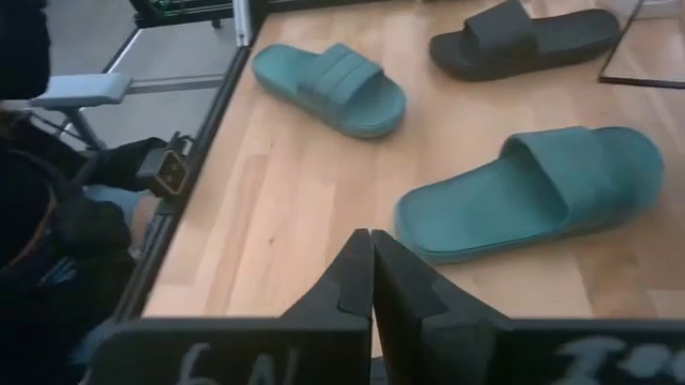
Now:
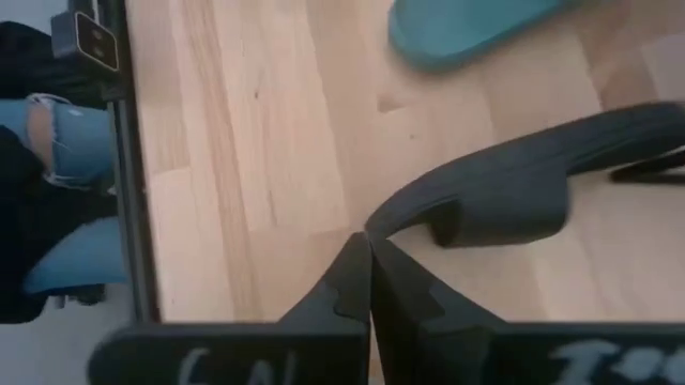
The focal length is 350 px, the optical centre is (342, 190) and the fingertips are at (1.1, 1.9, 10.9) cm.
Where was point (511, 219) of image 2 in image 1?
out of view
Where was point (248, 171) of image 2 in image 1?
[236, 305]
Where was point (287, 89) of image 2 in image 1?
[297, 243]
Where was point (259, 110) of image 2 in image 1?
[268, 255]
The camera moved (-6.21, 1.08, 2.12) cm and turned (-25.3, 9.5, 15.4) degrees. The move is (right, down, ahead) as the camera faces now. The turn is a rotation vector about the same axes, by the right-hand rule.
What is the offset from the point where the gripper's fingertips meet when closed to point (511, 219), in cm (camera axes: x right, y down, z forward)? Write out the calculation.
Same point in image 1: out of view, so can't triangulate
Estimated depth: about 21.1 cm
Right of the camera = (x - centre x) * depth / focal length = (511 - 342) * 21.1 / 350 = 10.2 cm
Down from the camera = (y - centre y) * depth / focal length = (219 - 190) * 21.1 / 350 = 1.7 cm
From the fingertips = (right, down, depth) - fingertips = (10.2, 1.7, 21.1) - (1.1, 1.9, 10.9) = (9.1, -0.2, 10.2) cm
Between the fingers? no
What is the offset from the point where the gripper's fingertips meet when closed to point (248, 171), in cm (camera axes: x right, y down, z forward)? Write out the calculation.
Same point in image 1: (236, 305)
Lens distortion: small
With the camera's turn undone = (236, 305) rotated by (25.3, -9.5, -15.4) degrees = (192, 182)
Shift in x = 192 - 248 = -56 px
Pixels from centre = 192 - 342 = -150 px
Depth = (focal length * move right - pixels from centre * move ahead) / shift = (350 * (-6.21) - (-150) * 2.12) / (-56) = (-2173.5 - (-318)) / (-56) = -1855.5 / (-56) = 33.1 cm
Right of the camera = (x - centre x) * depth / focal length = (248 - 342) * 33.1 / 350 = -8.9 cm
Down from the camera = (y - centre y) * depth / focal length = (171 - 190) * 33.1 / 350 = -1.8 cm
From the fingertips = (right, down, depth) - fingertips = (-8.9, -1.8, 33.1) - (1.1, 1.9, 10.9) = (-10.0, -3.7, 22.2) cm
Between the fingers? no
